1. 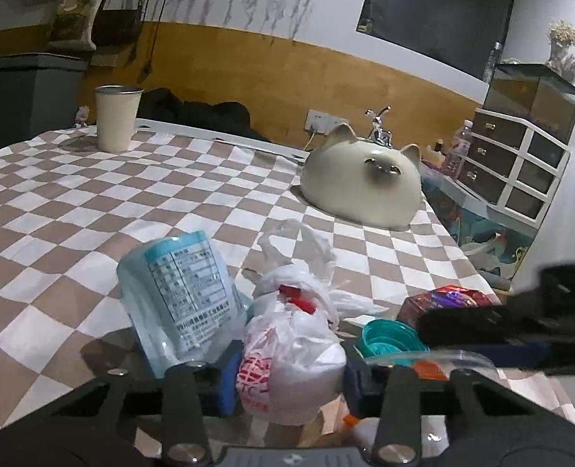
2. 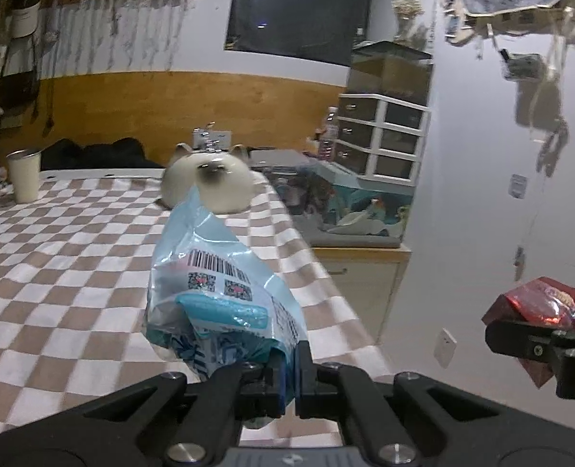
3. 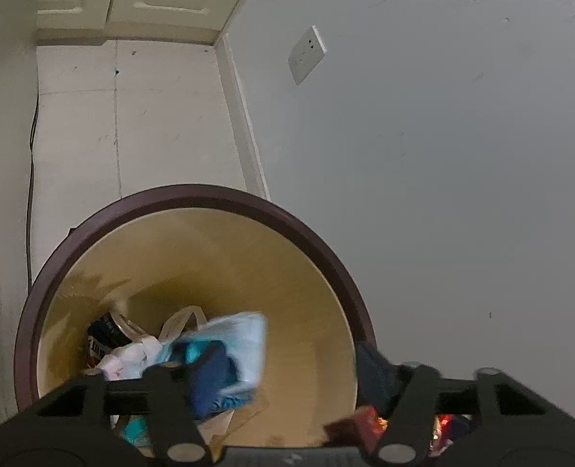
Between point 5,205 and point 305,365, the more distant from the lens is point 5,205.
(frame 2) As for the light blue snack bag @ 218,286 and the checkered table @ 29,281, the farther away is the checkered table.
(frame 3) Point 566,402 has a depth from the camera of 11 inches.
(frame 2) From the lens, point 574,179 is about 23 inches away.
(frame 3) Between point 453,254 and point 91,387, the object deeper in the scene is point 453,254.
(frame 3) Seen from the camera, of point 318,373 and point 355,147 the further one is point 355,147.
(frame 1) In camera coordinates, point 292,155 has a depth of 29 inches.
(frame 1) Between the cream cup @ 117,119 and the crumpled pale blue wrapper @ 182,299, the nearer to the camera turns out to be the crumpled pale blue wrapper.
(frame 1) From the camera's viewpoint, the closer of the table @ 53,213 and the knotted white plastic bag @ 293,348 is the knotted white plastic bag.
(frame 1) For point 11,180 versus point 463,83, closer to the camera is point 11,180.
